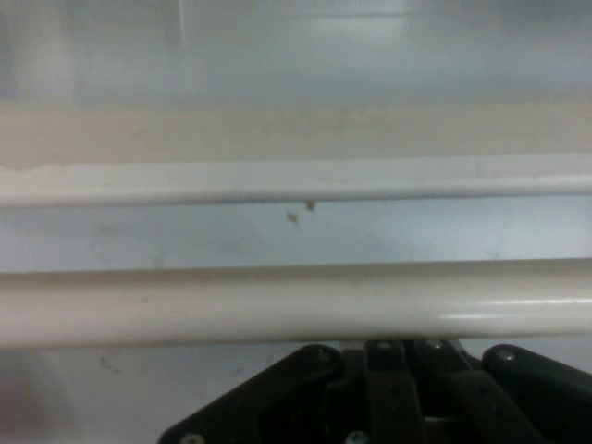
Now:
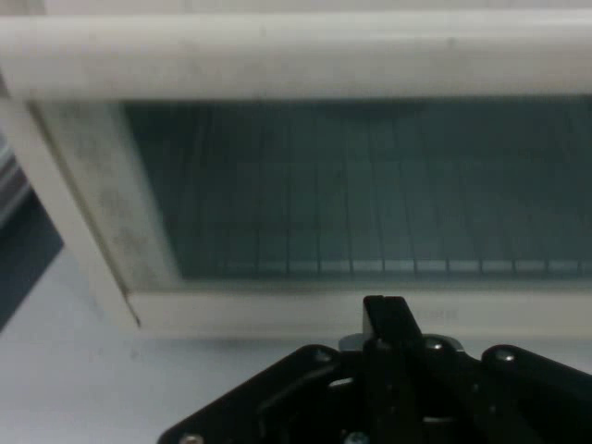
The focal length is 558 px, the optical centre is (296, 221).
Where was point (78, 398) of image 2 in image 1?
out of view
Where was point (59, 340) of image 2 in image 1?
out of view
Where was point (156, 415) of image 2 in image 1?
out of view
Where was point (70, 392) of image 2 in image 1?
out of view
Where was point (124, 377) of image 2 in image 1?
out of view
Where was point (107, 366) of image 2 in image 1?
out of view
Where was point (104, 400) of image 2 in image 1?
out of view
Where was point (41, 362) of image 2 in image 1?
out of view
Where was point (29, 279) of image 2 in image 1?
out of view
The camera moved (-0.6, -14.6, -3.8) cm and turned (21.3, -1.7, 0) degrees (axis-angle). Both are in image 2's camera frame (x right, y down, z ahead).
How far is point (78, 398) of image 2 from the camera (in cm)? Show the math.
Same point in image 1: out of view, so can't triangulate
Depth ≈ 38.3 cm
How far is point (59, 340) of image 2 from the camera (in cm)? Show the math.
Same point in image 1: out of view, so can't triangulate
Depth ≈ 41.1 cm
